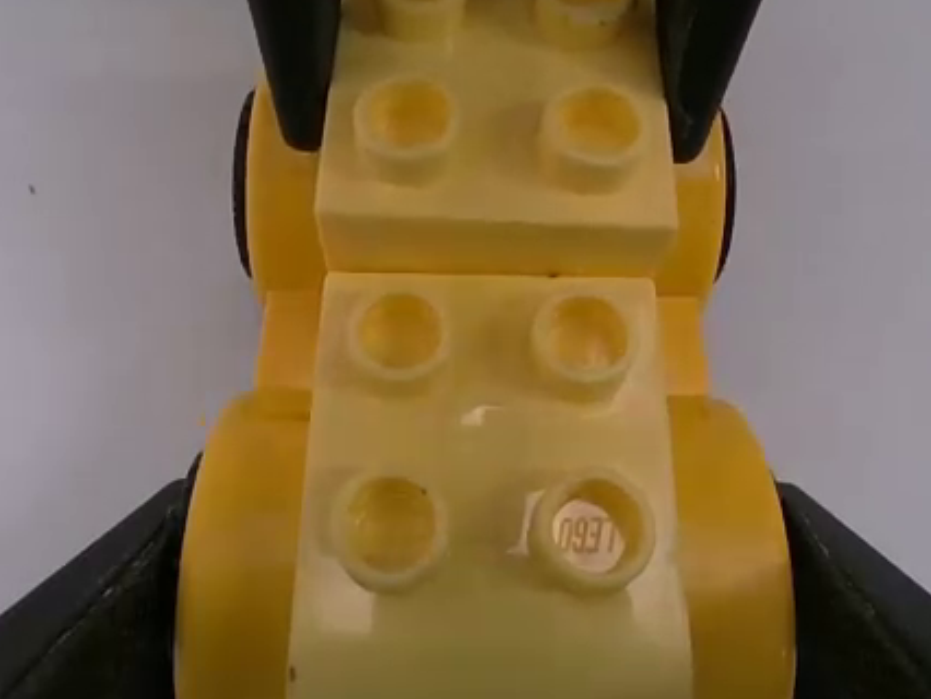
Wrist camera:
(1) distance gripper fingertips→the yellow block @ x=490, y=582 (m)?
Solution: 0.028 m
